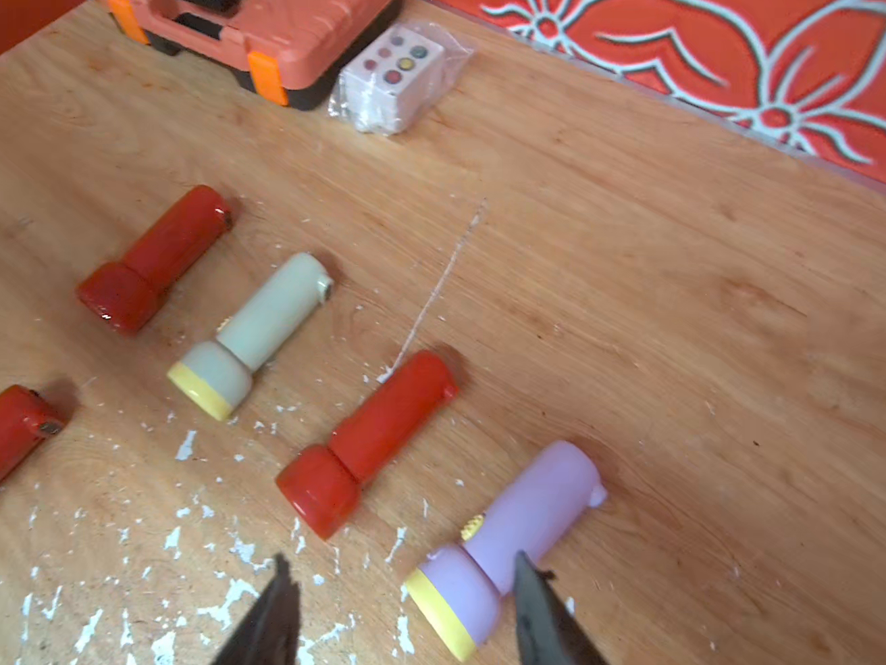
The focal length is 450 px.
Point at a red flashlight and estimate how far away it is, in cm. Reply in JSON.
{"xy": [330, 473], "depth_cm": 25.8}
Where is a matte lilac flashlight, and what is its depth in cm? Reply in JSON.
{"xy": [460, 582], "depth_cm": 22.9}
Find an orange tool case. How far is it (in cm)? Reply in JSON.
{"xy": [290, 28], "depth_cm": 40.9}
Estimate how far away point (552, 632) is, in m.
0.073
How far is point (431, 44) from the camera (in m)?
0.425
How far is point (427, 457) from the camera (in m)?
0.298
